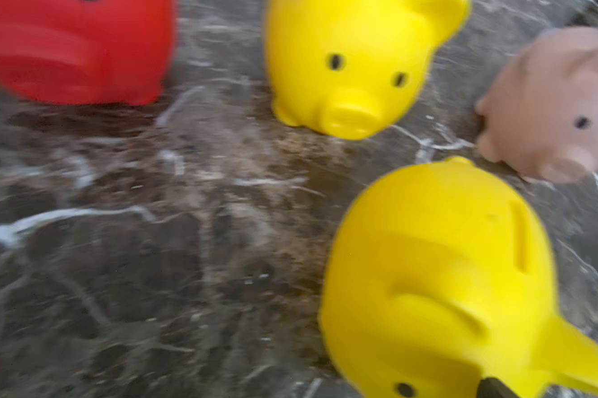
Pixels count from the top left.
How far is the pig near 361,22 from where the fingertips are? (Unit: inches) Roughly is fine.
6 inches
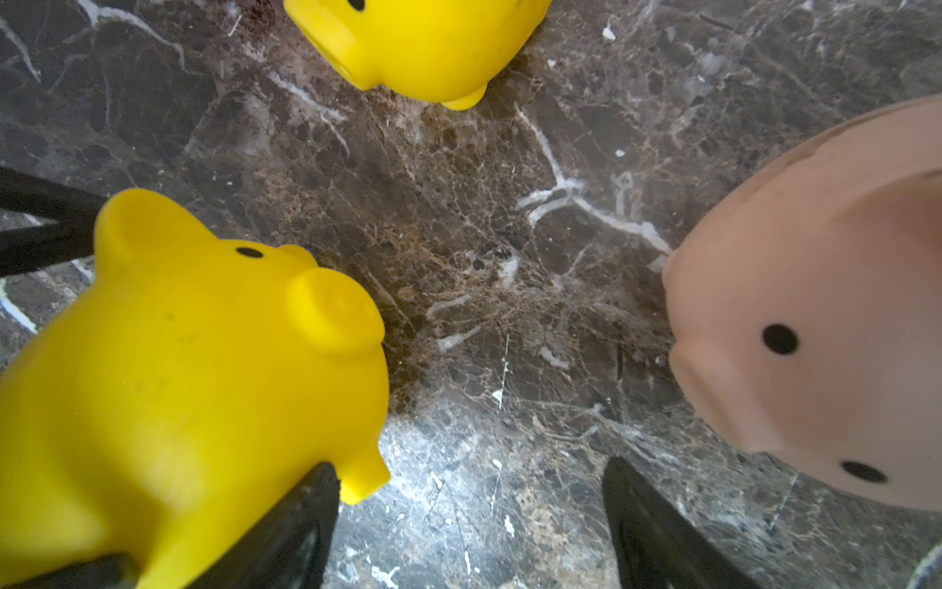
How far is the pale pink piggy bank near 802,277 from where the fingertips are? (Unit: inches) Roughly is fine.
4 inches
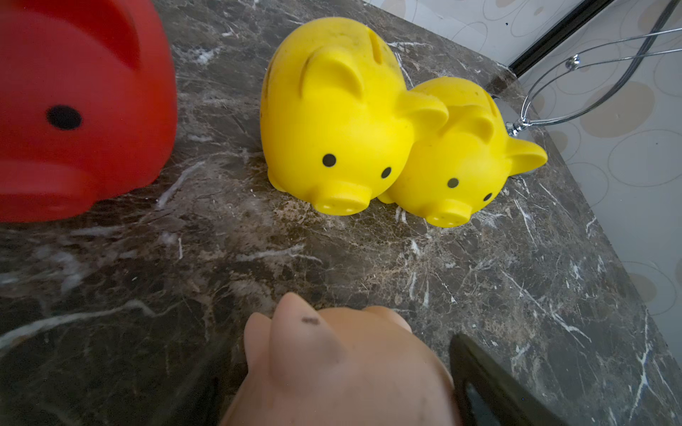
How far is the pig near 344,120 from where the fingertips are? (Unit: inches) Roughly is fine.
4 inches
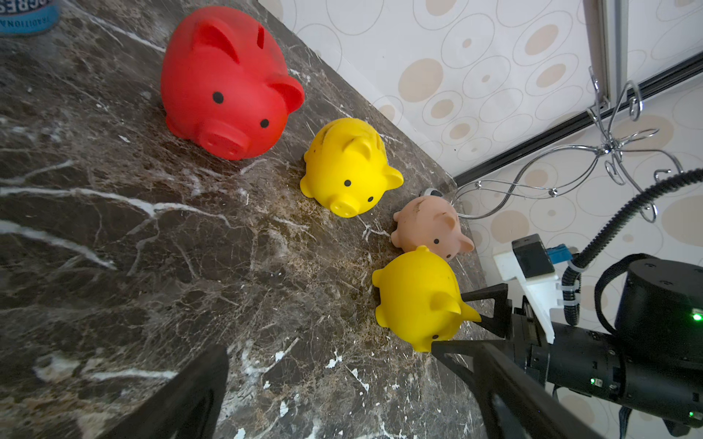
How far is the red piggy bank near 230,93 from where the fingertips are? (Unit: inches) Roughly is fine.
7 inches
